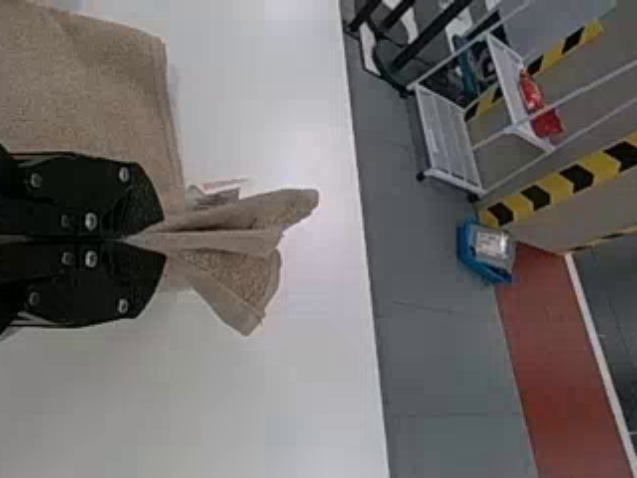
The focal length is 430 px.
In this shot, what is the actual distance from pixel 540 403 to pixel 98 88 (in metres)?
2.237

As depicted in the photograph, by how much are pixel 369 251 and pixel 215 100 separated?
4.320 ft

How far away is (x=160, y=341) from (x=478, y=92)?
2.525m

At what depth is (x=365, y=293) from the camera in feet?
1.470

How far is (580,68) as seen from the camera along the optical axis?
1.953 m

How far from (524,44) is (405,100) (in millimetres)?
658

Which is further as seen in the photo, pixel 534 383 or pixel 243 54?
pixel 534 383

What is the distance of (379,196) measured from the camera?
187.0cm

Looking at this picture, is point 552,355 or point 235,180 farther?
point 552,355

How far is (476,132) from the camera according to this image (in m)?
2.351

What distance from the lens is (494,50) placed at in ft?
6.354

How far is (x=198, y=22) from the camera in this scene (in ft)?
1.511

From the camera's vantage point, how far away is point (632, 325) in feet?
9.763

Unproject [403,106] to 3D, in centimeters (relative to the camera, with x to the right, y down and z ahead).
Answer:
(44.3, -69.6, 227.2)

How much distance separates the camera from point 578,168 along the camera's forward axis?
1.872 meters

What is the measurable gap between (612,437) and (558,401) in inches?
18.42

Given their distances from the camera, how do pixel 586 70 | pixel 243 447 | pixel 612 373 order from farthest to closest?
1. pixel 612 373
2. pixel 586 70
3. pixel 243 447

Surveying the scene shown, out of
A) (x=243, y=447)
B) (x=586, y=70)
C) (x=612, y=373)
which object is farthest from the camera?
(x=612, y=373)

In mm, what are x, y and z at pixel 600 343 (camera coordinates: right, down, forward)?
(1678, 624, 2587)

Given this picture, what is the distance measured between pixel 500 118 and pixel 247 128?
6.955 ft

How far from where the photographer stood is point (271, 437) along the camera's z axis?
0.338m

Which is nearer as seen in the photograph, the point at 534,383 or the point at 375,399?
the point at 375,399

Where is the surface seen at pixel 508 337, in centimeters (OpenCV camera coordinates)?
(89.9, 46.7, 205.7)
